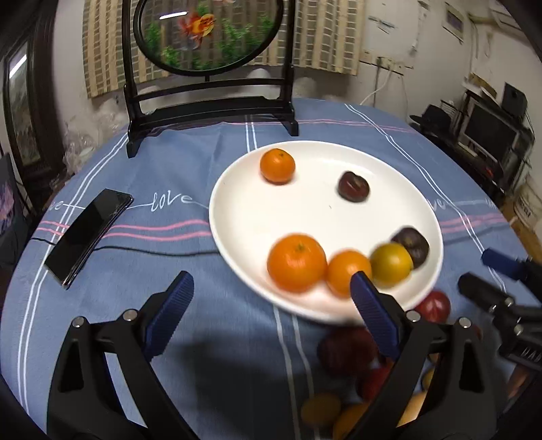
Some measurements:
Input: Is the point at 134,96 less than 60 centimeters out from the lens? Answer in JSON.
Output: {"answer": true}
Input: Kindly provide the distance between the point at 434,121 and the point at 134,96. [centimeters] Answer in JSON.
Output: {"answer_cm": 137.1}
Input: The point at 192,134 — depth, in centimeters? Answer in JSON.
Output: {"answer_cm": 37.7}
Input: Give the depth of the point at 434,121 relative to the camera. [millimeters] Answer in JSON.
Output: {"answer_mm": 838}
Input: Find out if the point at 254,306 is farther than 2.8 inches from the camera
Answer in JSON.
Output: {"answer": true}
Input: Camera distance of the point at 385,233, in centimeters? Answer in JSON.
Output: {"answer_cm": 20.9}
